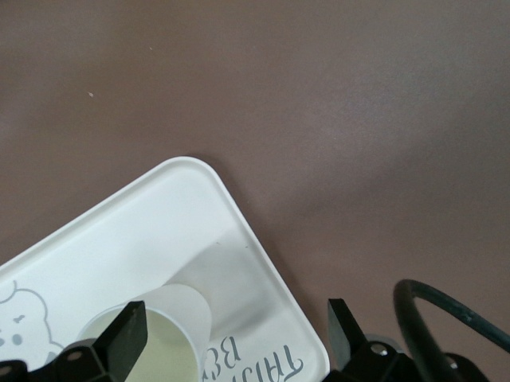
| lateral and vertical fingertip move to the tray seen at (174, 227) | left: 0.057 m, up: 0.020 m |
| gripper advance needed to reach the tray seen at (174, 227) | 0.094 m |
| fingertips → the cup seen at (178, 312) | 0.048 m |
